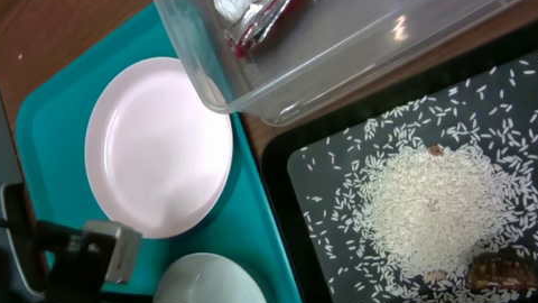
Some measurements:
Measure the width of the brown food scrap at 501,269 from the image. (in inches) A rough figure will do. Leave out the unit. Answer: 1
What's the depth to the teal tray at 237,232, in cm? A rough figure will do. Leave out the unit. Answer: 36
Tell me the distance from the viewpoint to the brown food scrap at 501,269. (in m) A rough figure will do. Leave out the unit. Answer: 0.25
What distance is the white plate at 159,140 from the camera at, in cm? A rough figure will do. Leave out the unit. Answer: 39
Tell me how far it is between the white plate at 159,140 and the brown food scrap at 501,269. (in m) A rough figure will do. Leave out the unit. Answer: 0.32
